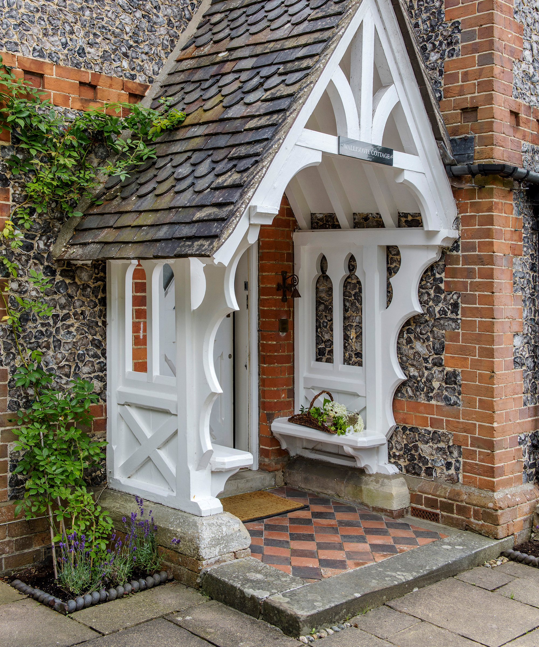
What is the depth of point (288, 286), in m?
6.367
